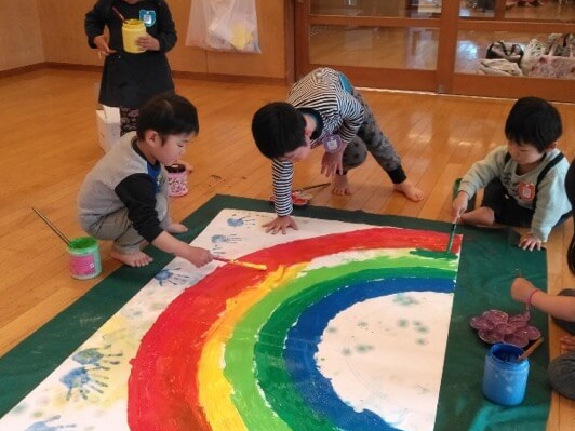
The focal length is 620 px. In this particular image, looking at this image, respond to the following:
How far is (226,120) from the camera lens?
4.01 m

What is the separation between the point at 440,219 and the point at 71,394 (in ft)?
5.11

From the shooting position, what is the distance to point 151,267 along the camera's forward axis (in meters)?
2.17

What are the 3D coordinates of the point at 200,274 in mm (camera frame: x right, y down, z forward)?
(-293, 200, 2098)

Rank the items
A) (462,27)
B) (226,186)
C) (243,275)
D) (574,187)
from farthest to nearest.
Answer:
(462,27) → (226,186) → (243,275) → (574,187)

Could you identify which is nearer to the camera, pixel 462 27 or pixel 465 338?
pixel 465 338

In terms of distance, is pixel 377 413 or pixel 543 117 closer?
pixel 377 413

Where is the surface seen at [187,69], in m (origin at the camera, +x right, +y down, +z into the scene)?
(-0.83, -1.22, 5.19)

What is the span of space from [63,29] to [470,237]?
4.55 metres

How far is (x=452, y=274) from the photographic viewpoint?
2060 millimetres

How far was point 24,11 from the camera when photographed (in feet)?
18.0

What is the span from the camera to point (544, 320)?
1844mm

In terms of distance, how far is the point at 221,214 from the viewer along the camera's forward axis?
257 cm

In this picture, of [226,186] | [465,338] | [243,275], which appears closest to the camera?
[465,338]

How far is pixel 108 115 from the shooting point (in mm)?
3174

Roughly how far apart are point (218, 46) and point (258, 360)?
365 cm

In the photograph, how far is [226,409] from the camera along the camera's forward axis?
1.50 meters

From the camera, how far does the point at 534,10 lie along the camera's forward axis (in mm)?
4208

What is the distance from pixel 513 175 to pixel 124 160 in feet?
4.55

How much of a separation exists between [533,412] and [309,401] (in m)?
0.54

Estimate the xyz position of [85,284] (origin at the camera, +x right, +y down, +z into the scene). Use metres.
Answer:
(-0.67, 0.23, 2.08)

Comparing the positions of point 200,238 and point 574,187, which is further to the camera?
point 200,238

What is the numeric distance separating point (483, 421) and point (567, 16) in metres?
3.54
